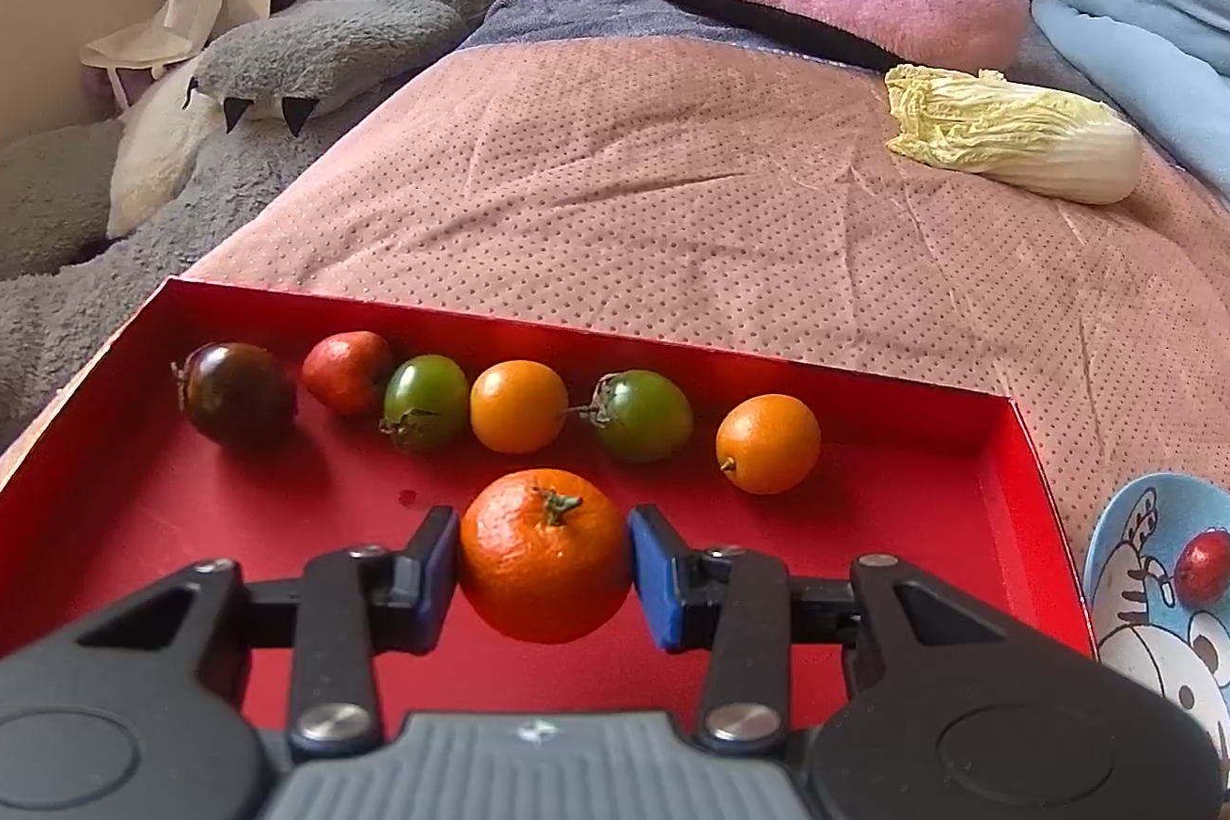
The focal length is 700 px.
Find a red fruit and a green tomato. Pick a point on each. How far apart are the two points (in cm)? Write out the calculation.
Red fruit: pixel (349, 369), depth ≈ 22.8 cm
Green tomato: pixel (427, 394), depth ≈ 22.1 cm
Gap across the image ≈ 2.9 cm
Depth gap = 22.8 - 22.1 = 0.7 cm
Total distance = √(gap across the image² + depth gap²) = √(2.9² + 0.7²) = 3.0 cm
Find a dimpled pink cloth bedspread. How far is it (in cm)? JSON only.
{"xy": [683, 190], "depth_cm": 35.6}
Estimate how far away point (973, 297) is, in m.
0.31
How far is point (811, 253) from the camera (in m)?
0.33
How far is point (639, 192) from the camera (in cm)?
35.3
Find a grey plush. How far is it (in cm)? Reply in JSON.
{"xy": [24, 207], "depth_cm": 70.0}
